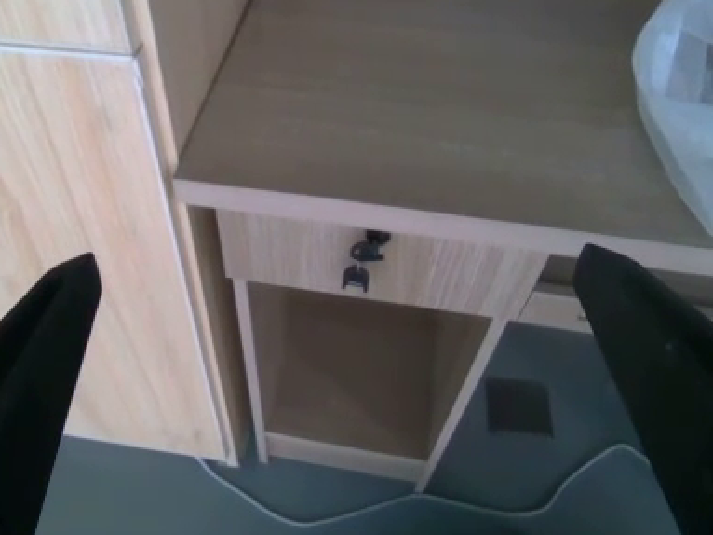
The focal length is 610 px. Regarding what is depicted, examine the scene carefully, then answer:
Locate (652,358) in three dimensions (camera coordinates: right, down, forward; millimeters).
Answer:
(49, 15, 110)

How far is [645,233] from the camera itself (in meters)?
0.486

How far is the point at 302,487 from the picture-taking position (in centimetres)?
99.4

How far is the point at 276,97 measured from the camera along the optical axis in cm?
55.0

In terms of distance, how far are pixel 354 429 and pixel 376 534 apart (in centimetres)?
17.8

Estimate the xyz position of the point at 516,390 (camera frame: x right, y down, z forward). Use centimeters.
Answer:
(27.6, 21.6, 111.9)

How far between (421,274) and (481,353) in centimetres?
16.4

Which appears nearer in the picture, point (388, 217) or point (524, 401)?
point (388, 217)

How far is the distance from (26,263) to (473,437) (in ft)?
2.540

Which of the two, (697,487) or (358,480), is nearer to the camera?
(697,487)

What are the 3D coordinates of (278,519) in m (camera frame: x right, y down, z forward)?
(-0.124, 0.400, 0.960)

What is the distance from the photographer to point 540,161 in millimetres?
528

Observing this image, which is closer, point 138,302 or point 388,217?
point 388,217

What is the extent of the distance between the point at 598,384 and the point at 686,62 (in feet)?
2.472

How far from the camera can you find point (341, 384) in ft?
3.197

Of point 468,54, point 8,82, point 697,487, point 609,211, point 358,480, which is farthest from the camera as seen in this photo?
point 358,480

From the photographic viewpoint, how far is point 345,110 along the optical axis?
0.547 m

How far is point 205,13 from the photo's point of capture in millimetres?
506

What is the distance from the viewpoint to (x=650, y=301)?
0.377 feet

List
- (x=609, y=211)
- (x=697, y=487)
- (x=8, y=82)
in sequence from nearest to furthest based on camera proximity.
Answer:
1. (x=697, y=487)
2. (x=8, y=82)
3. (x=609, y=211)

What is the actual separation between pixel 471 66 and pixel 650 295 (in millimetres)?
528

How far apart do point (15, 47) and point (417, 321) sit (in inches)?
30.78

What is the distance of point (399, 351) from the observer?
3.360 feet
